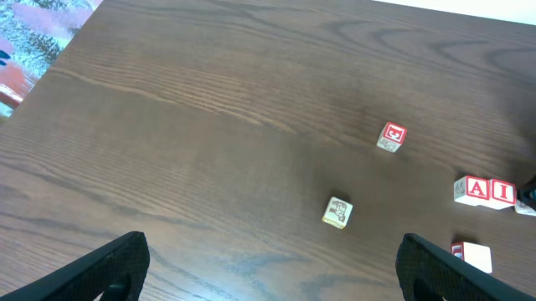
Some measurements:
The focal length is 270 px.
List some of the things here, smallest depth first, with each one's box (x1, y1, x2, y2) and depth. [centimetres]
- white letter block: [451, 242, 492, 273], 33.1 cm
- white letter block: [322, 197, 353, 229], 36.1 cm
- white letter block: [454, 176, 490, 206], 36.4 cm
- white letter block: [377, 122, 407, 152], 40.2 cm

